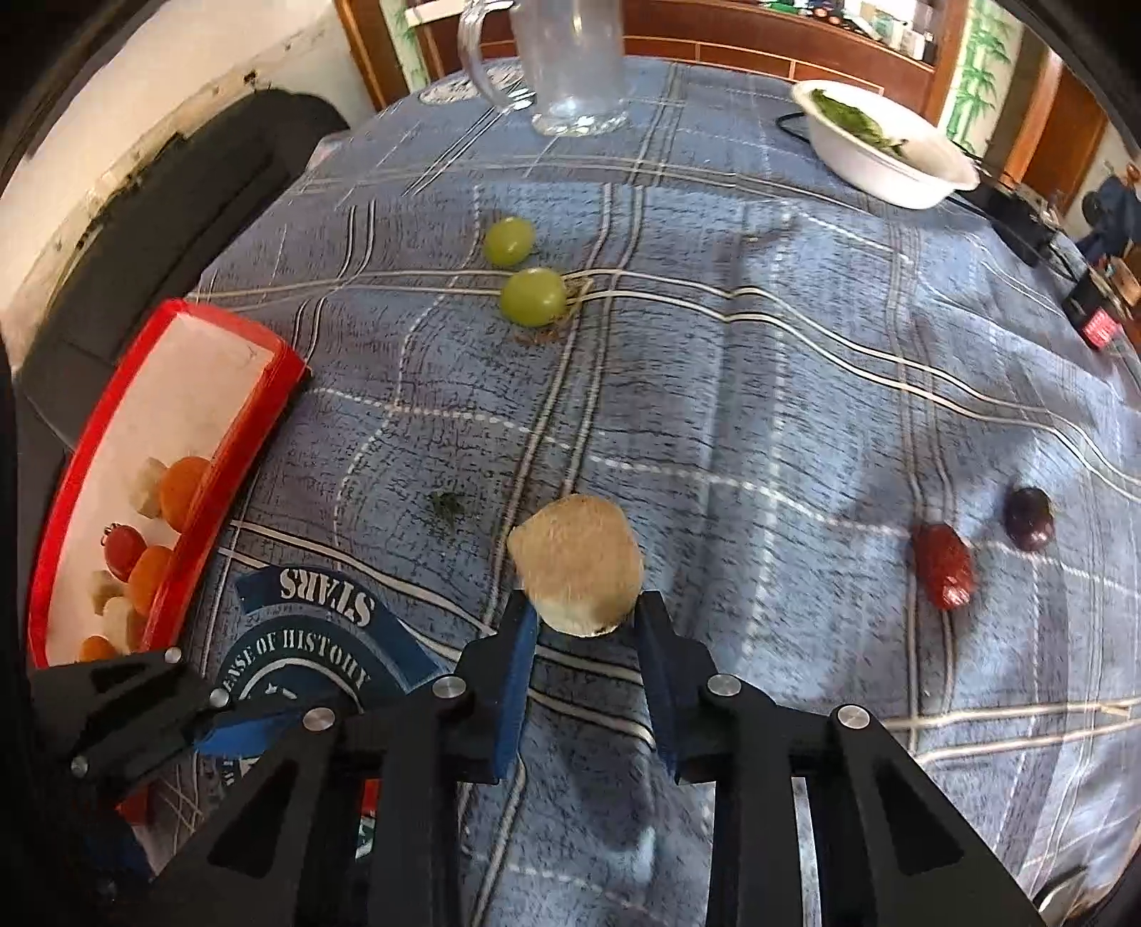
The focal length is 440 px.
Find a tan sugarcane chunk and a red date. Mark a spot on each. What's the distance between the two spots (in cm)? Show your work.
Tan sugarcane chunk: pixel (576, 565), depth ≈ 10.2 cm
Red date: pixel (944, 567), depth ≈ 11.3 cm
Offset across the image ≈ 12.9 cm
Depth offset = 11.3 - 10.2 = 1.1 cm
Total distance = √(offset across the image² + depth offset²) = √(12.9² + 1.1²) = 12.9 cm
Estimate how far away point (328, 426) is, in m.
0.170
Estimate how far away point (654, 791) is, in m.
0.099
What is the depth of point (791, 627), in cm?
12.5
